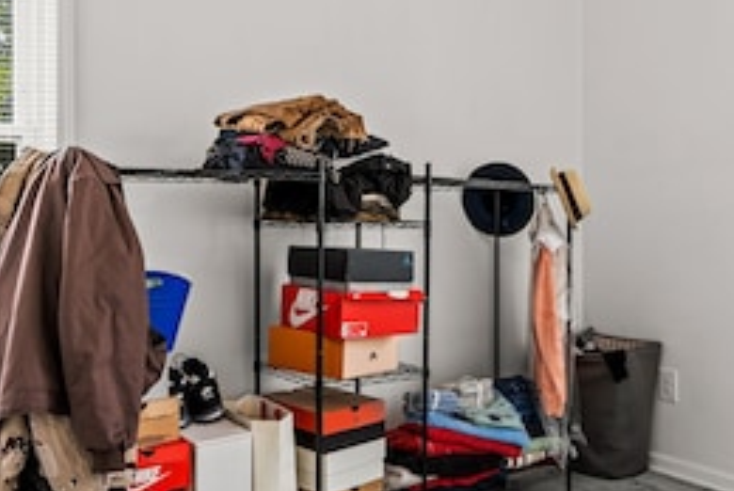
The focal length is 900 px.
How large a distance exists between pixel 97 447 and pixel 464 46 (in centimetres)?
240

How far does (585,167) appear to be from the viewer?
4158 mm

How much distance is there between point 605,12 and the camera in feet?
13.2

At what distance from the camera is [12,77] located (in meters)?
2.82

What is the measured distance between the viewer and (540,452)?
11.3 feet

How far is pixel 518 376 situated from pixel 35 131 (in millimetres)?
2153

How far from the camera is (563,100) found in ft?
13.5

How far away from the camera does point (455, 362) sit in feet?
12.6

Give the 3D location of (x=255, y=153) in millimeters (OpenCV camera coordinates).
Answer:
(-327, -280, 2740)

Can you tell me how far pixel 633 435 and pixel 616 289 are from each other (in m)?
0.67

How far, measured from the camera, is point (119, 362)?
6.86ft

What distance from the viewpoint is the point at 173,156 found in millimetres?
3049

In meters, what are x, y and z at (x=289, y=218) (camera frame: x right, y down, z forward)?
(-0.25, -0.09, 3.04)

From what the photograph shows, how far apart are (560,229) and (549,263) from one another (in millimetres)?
182

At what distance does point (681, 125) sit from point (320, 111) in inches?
66.7

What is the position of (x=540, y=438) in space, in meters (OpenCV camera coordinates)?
(0.69, 0.75, 3.48)

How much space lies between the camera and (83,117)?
2.89 m
